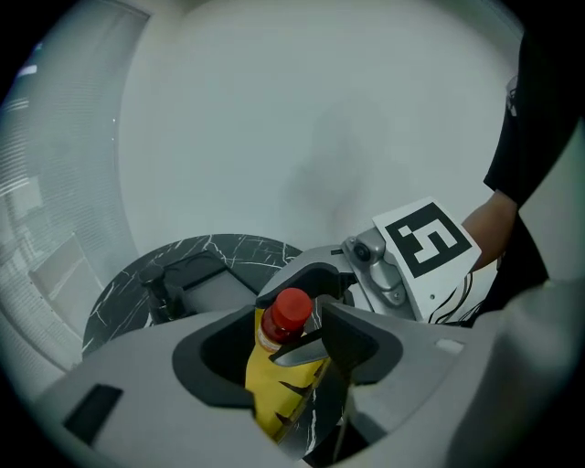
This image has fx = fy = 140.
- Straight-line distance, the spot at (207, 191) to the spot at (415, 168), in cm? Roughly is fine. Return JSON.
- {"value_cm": 109}
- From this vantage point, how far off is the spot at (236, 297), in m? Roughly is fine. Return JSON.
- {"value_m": 0.28}
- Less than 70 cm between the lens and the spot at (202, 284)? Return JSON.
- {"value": true}
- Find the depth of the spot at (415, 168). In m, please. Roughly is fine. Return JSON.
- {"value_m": 0.49}
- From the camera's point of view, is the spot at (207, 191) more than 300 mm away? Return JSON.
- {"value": true}
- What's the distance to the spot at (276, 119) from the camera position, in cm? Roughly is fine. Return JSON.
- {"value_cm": 53}
